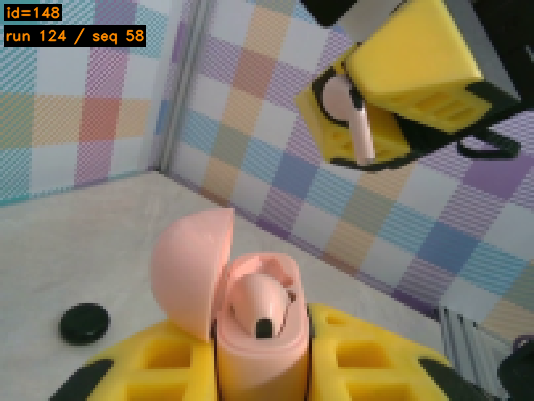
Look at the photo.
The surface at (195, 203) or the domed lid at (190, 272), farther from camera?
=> the surface at (195, 203)
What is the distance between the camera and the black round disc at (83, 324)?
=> around 348 mm
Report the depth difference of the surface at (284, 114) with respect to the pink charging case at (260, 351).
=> around 670 mm
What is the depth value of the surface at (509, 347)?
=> around 636 mm
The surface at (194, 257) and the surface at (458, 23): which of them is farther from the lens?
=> the surface at (458, 23)
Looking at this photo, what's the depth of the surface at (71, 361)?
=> around 327 mm
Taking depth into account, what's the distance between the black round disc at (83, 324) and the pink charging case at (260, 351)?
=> around 361 mm
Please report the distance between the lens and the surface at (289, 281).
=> around 83 mm
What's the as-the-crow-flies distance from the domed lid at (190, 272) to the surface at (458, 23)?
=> around 109 mm
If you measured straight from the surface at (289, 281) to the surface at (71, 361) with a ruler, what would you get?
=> around 345 mm
